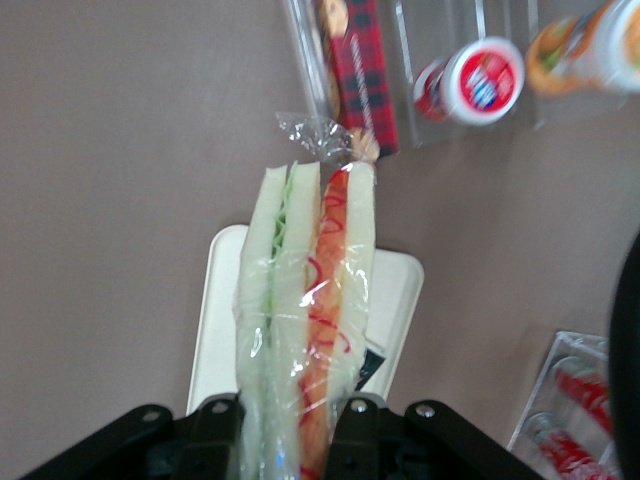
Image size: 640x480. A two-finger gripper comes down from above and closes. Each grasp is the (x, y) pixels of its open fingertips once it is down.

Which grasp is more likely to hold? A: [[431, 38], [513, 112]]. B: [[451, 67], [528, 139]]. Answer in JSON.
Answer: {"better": "A", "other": "finger_hits_object"}

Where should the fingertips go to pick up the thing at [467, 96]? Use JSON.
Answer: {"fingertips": [[462, 32], [471, 135]]}

